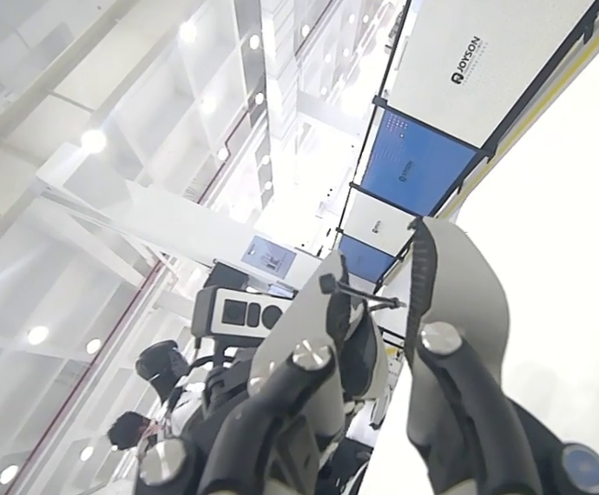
Q: dist the spot at (x=208, y=211) to the spot at (x=148, y=109)? In meters, please. Tell me briefly.
A: Roughly 1.8m.
Q: How far back from the lens is the spot at (x=156, y=195)? In meters, please. Tell me briefly.
A: Estimated at 6.1m.
Q: please estimate depth for the spot at (x=148, y=109)
In meters, please. Tell me briefly.
A: Approximately 6.5m.
